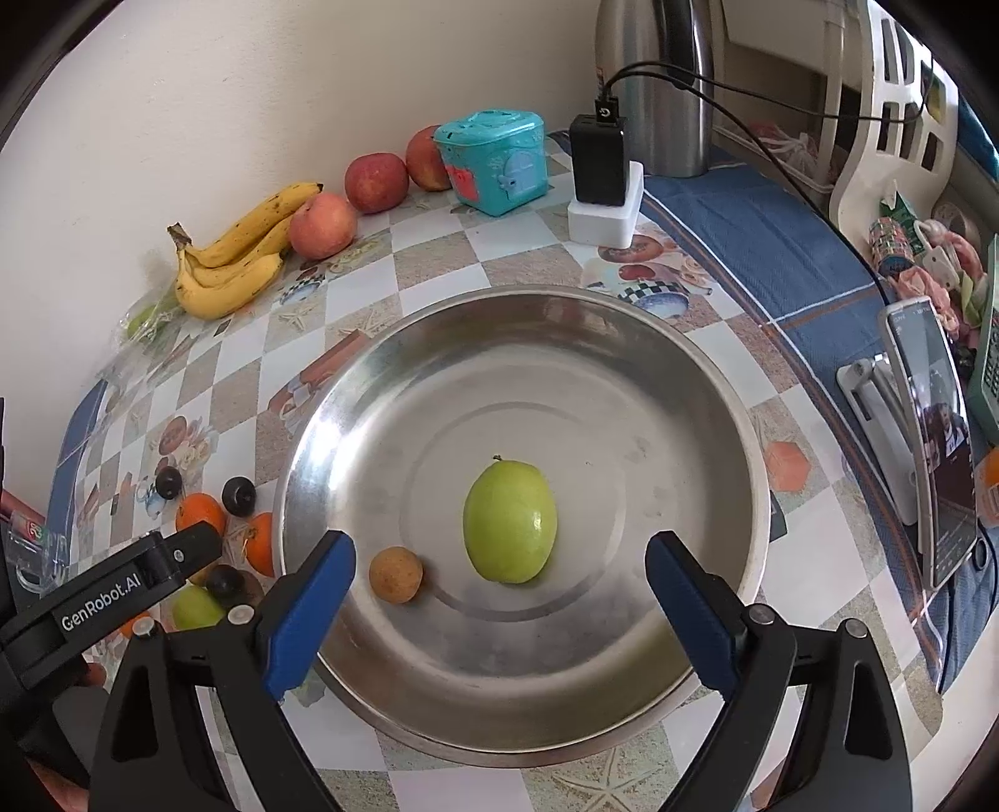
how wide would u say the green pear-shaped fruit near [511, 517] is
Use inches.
about 1.5 in
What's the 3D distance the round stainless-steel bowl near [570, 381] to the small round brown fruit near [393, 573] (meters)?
about 0.134 m
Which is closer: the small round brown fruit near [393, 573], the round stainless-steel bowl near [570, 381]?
the small round brown fruit
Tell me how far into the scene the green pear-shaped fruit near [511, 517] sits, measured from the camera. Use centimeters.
about 14.8 cm
